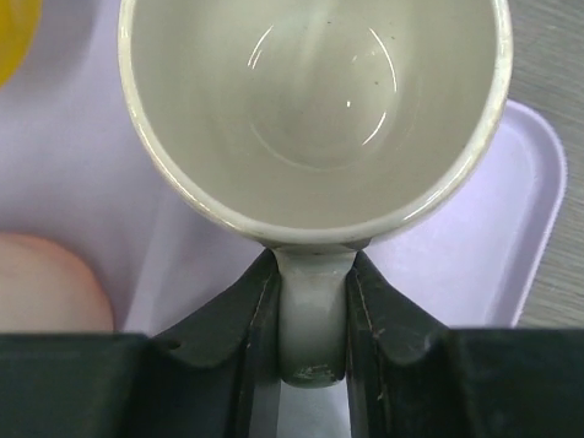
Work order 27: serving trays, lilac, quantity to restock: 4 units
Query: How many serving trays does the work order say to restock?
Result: 4 units
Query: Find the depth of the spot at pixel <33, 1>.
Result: Roughly 0.159 m
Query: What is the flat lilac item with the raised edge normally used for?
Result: Holding or carrying things
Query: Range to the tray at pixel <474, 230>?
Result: Roughly 0.222 m
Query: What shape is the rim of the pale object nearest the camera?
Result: Round
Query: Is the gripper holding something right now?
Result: Yes, it is
